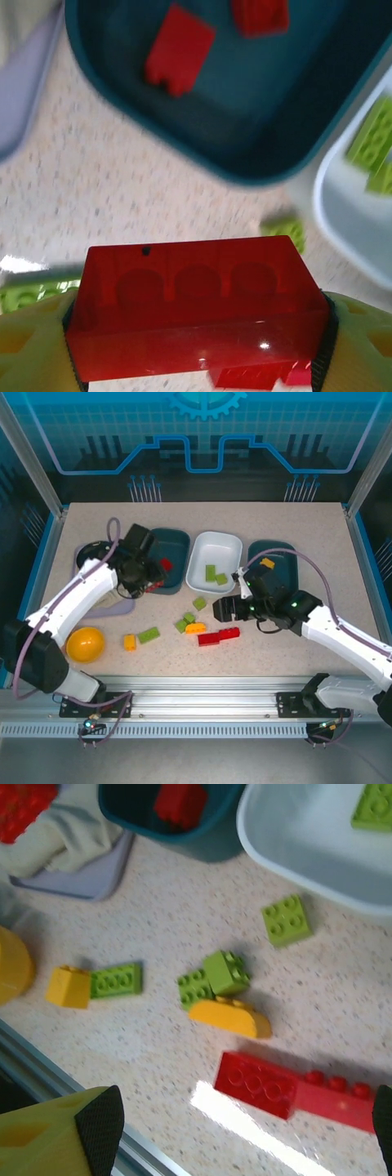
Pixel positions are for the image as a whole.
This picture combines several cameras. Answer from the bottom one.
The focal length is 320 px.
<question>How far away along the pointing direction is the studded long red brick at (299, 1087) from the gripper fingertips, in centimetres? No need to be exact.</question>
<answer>about 9 centimetres</answer>
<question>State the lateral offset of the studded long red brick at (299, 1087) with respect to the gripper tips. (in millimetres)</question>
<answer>right 36 millimetres</answer>
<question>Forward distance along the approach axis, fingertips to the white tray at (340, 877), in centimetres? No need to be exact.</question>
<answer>about 19 centimetres</answer>
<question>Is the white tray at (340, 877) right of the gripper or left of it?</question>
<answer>right</answer>
